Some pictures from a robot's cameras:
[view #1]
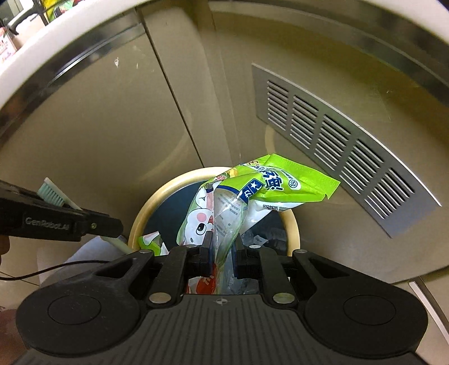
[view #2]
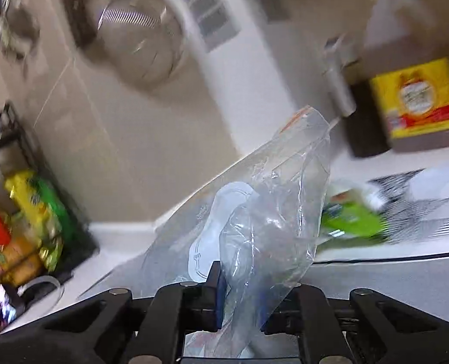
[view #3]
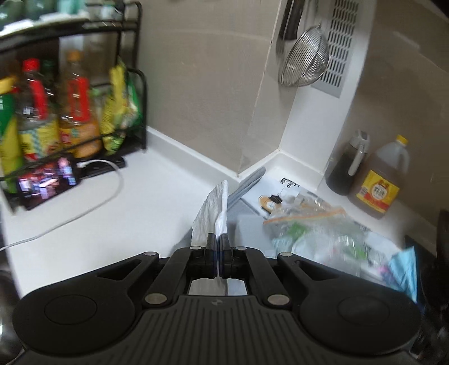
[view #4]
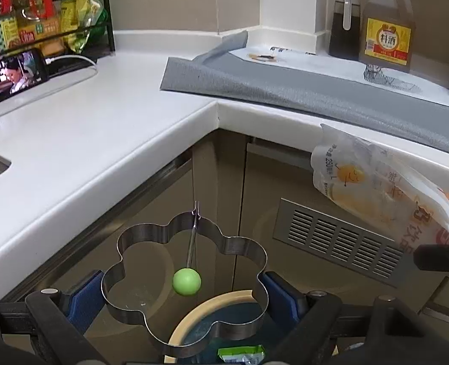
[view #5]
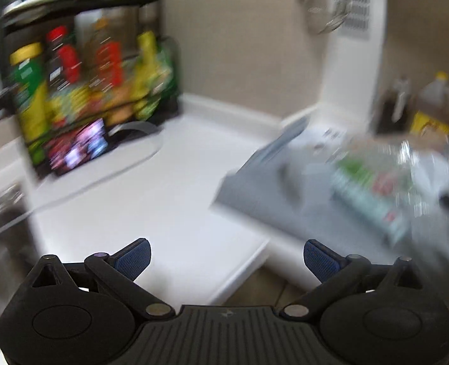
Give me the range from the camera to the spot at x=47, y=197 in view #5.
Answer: 350 mm.
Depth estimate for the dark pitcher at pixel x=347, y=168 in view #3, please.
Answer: 524 mm.
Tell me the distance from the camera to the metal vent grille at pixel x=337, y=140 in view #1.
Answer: 173 mm.
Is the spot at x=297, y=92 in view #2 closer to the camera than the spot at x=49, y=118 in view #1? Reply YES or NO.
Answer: NO.
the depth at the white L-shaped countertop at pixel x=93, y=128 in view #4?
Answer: 350 mm.
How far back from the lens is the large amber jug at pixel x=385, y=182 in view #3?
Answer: 453 mm.
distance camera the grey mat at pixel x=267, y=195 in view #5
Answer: 305 mm.
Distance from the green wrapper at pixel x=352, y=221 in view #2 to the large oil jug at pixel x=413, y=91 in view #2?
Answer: 245 mm.
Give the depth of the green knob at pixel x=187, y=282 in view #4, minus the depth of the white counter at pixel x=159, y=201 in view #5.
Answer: -212 mm.
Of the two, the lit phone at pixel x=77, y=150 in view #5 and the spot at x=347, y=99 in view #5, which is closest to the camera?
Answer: The lit phone at pixel x=77, y=150 in view #5.
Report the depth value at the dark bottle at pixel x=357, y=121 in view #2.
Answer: 476 mm.
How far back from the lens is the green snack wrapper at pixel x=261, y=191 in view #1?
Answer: 129 mm.
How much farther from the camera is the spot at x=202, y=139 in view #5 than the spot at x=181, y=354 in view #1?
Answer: 482 mm.
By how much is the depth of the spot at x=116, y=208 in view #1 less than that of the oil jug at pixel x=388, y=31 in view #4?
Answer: 261 mm.
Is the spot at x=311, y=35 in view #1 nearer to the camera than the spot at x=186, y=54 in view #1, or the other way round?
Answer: The spot at x=311, y=35 in view #1.
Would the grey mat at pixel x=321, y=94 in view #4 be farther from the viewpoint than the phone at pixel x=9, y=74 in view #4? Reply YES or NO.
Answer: NO.
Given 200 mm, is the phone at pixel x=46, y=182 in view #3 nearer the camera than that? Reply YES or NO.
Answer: NO.
